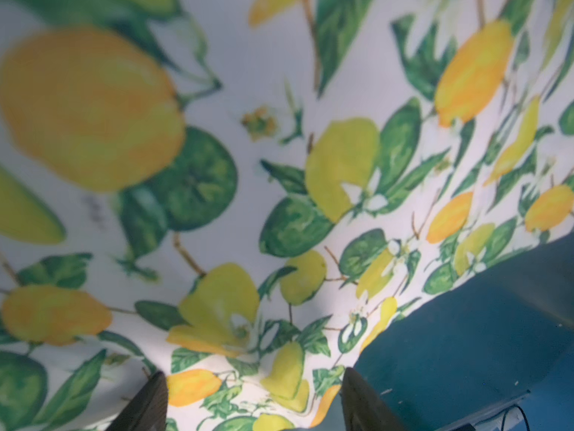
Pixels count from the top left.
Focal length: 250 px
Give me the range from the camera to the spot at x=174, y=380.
Approximately 8.0 centimeters
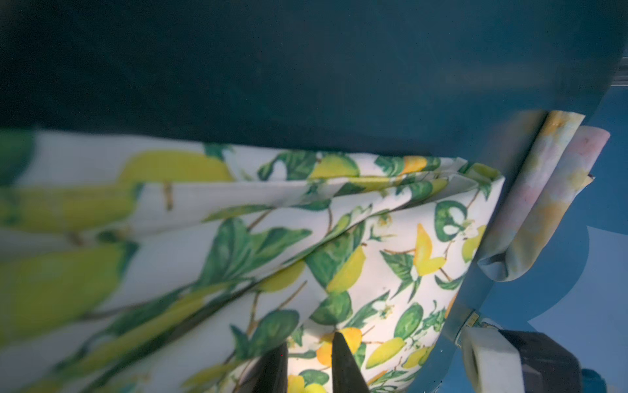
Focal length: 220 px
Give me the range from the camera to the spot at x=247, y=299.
Approximately 7.1 centimeters
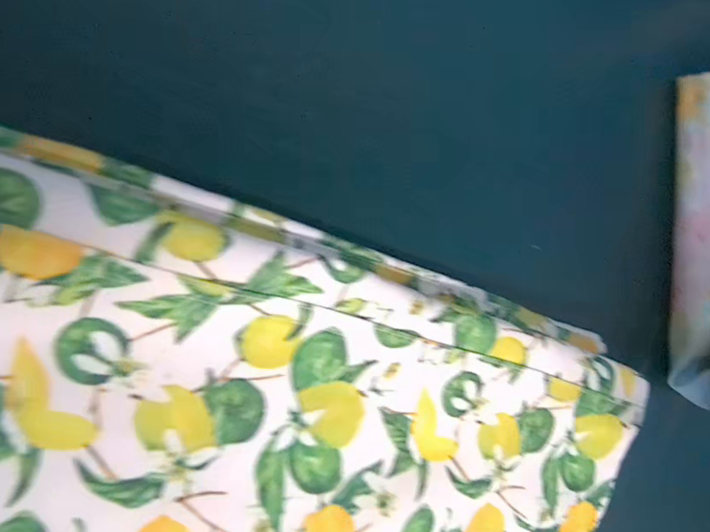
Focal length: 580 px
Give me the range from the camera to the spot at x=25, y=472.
Approximately 15.7 centimeters
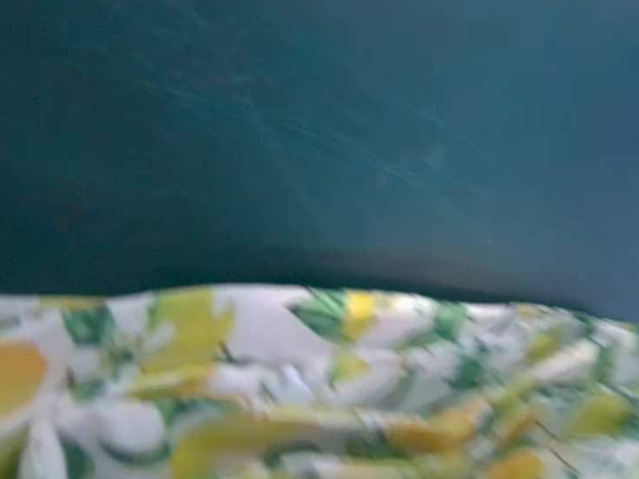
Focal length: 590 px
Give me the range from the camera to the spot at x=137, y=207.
Approximately 11.1 centimeters
